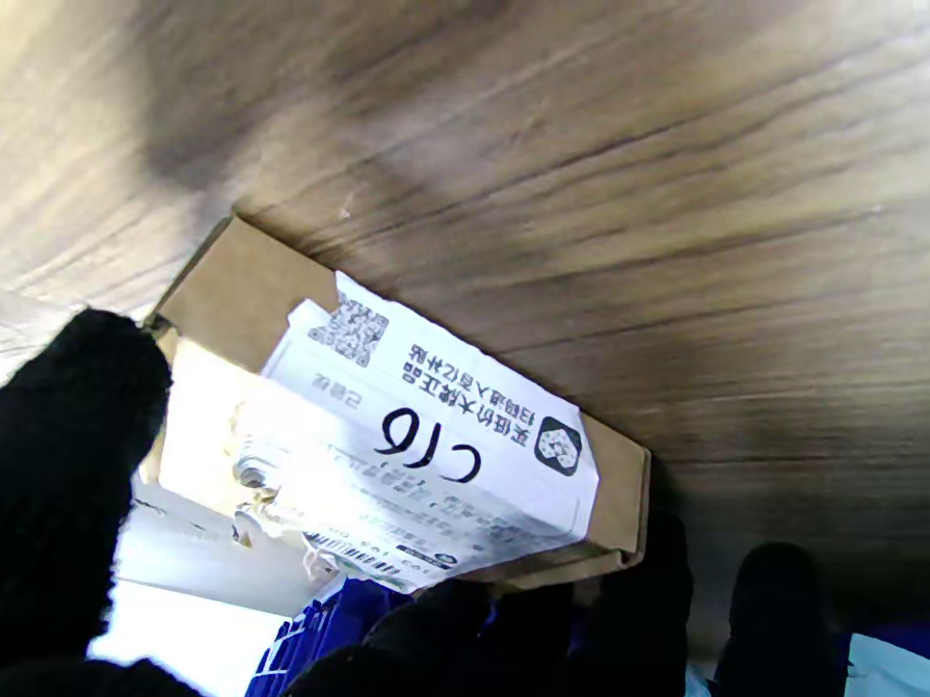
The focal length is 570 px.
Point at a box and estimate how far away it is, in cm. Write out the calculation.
Pixel: (504, 481)
Edge pixels: (152, 327), (607, 572)
Apparent size = √((607 − 152)² + (572 − 327)²) = 517 px
Physical size ≈ 9.5 cm
Distance = focal length × physical size / apparent size = 570 × 9.5 / 517 = 10.5 cm
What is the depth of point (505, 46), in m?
0.07
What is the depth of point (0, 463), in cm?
6.2
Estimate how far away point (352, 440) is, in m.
0.10
